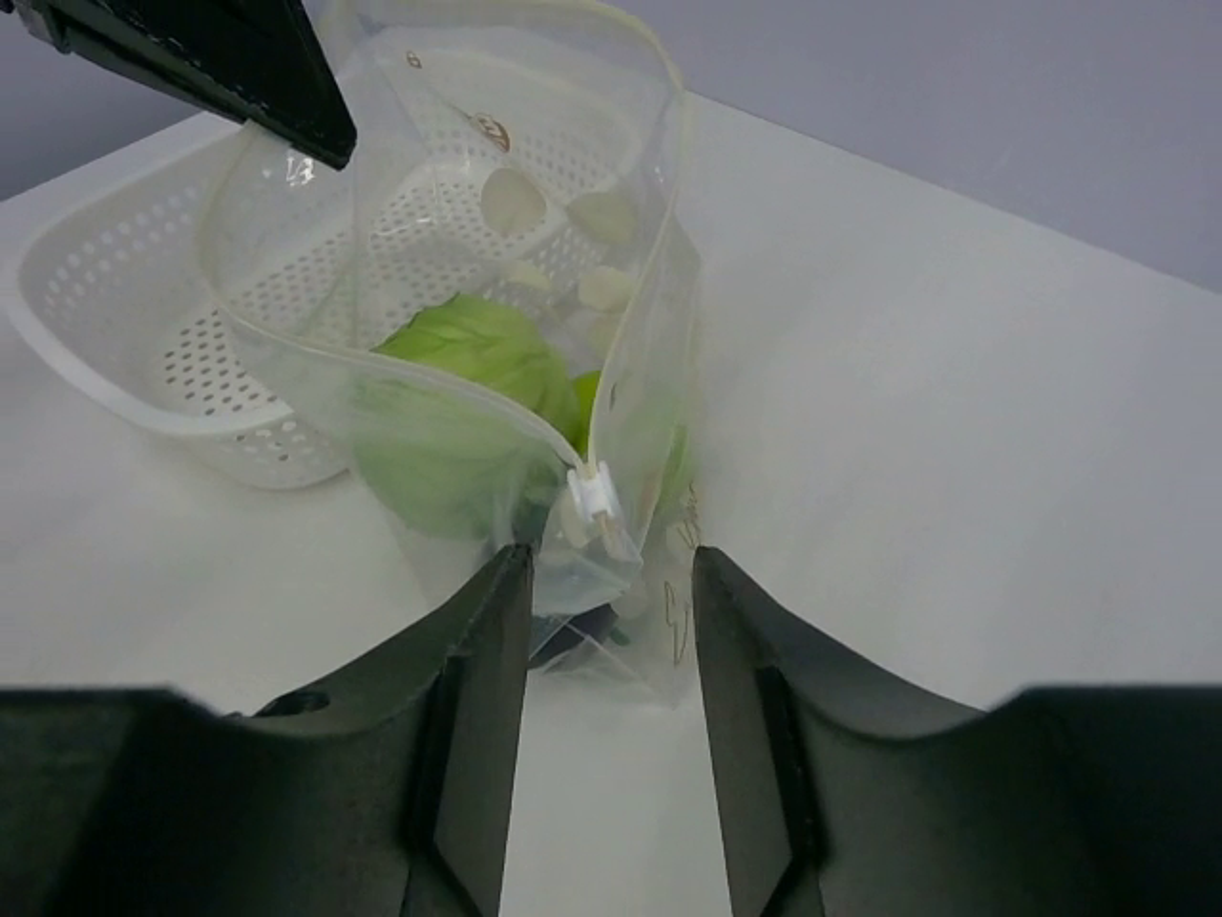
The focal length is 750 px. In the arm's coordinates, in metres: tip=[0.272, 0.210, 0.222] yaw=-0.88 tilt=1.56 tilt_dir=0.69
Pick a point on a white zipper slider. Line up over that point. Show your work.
White zipper slider: pixel (594, 505)
Spot straight below the gripper: (621, 830)
Error right in the picture ≈ -0.003 m
Error up in the picture ≈ 0.021 m
Picture right, in the arm's axes = (cos(yaw), sin(yaw)) = (cos(-0.88), sin(-0.88)) = (0.637, -0.771)
Picture up, in the arm's axes = (-sin(yaw), cos(yaw)) = (0.771, 0.637)
Move = error right × picture right + error up × picture up = -0.003 × (0.637, -0.771) + 0.021 × (0.771, 0.637) = (0.014, 0.016) m
Goal = tip + move = (0.272, 0.210) + (0.014, 0.016) = (0.286, 0.226) m
Distance to move = √(0.014² + 0.016²) = 0.021 m
Lined up to begin with (within 0.02 m)? 0.021 ≥ 0.02, so no
